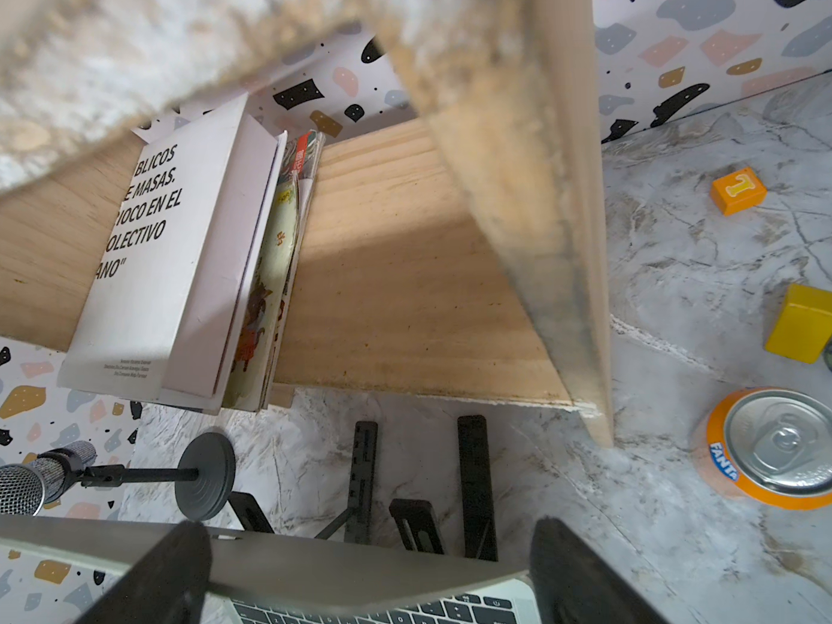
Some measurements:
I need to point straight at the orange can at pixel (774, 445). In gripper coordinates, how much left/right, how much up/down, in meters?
0.226 m to the right and 0.078 m down
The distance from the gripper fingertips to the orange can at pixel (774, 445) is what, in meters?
About 0.263 m
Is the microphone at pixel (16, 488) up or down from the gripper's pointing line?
Down
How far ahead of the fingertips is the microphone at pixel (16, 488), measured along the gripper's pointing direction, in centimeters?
About 18.0 cm
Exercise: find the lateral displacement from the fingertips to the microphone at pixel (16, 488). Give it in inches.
12.2 in to the left
